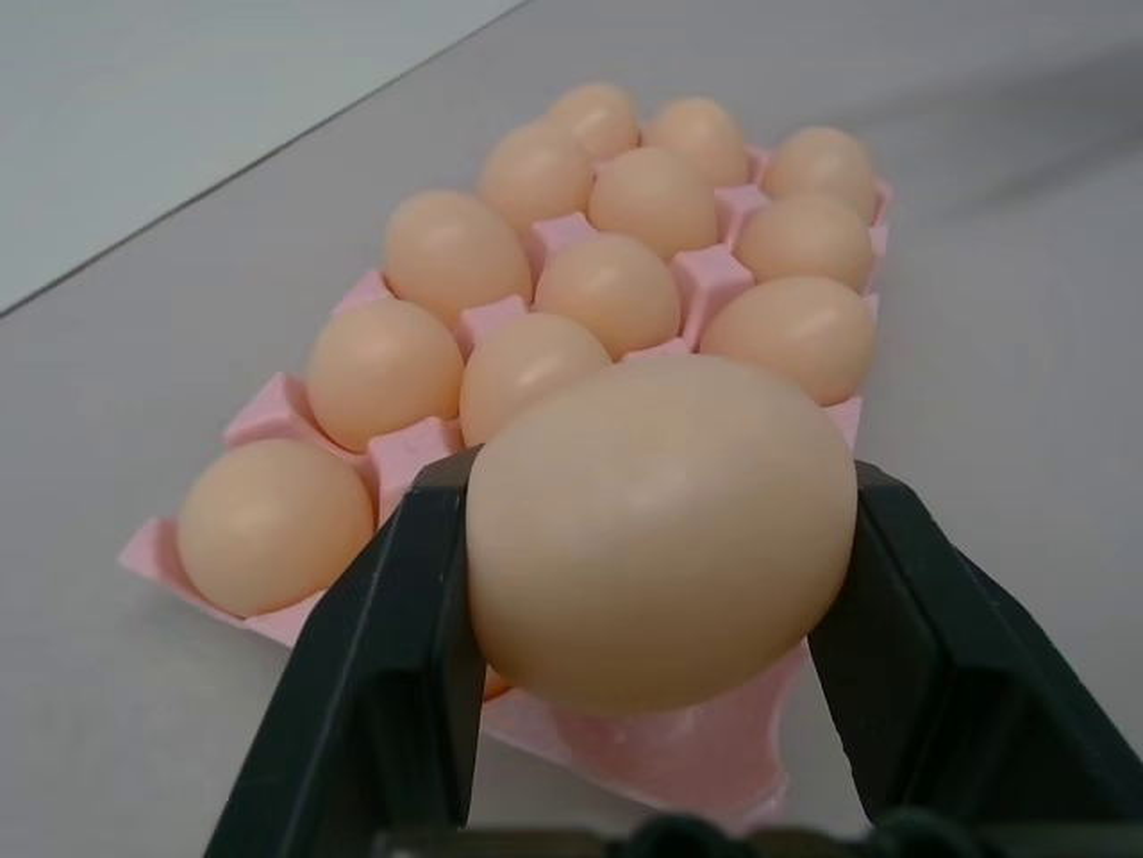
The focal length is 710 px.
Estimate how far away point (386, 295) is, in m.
0.188
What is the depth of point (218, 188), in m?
0.281
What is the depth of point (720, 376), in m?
0.078
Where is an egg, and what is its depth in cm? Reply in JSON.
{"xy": [658, 531], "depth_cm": 6.8}
